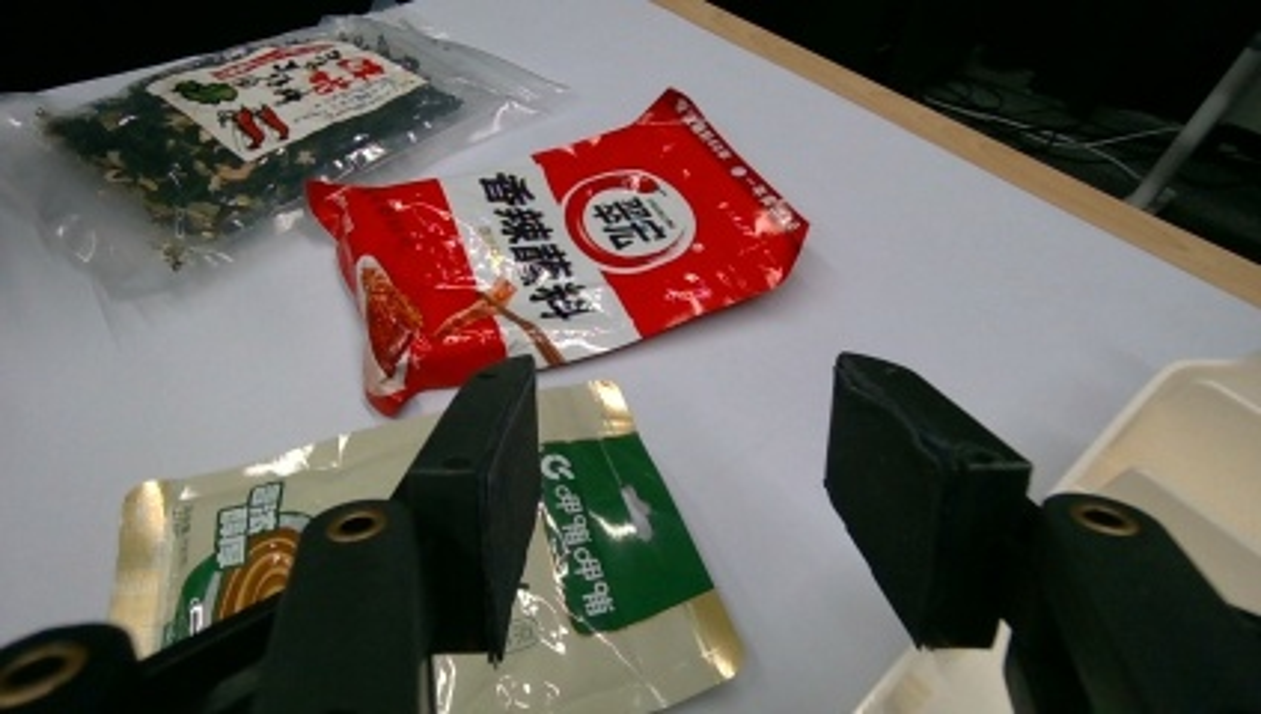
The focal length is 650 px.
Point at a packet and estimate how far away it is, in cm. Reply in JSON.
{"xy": [554, 257], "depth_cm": 31.8}
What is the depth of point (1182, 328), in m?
0.310
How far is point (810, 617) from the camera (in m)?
0.215
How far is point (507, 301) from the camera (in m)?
0.293
